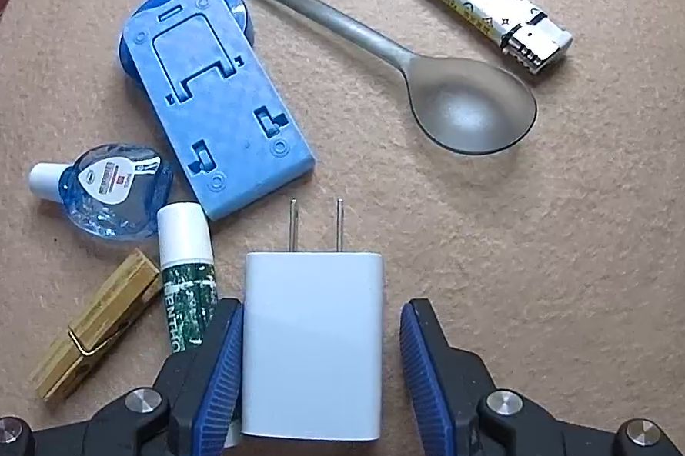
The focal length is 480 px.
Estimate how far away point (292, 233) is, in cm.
14.0
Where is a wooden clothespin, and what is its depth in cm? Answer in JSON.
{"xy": [98, 328], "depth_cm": 12.5}
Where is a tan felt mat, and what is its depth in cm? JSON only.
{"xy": [667, 271], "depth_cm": 12.3}
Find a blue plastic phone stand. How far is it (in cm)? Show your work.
Location: (213, 101)
Endpoints: (158, 122), (264, 66)
Span in pixels = √((264 − 158)² + (122 − 66)²) = 120 px
Physical span ≈ 3.8 cm
Distance from the camera = focal length × physical span / span in pixels = 480 × 3.8 / 120 = 15.2 cm
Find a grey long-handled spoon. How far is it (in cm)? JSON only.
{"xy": [379, 46], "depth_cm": 15.0}
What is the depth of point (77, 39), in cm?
17.9
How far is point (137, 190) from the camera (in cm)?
13.4
